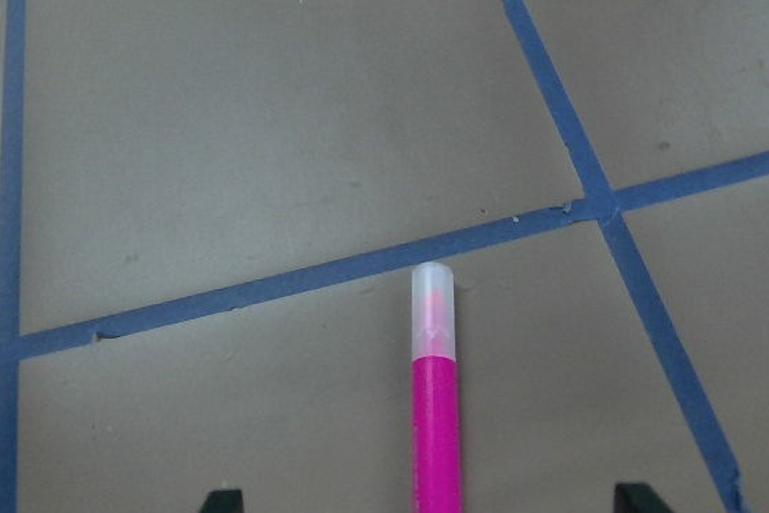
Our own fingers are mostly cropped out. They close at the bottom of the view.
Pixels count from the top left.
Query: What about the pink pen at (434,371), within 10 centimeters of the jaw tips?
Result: Yes.
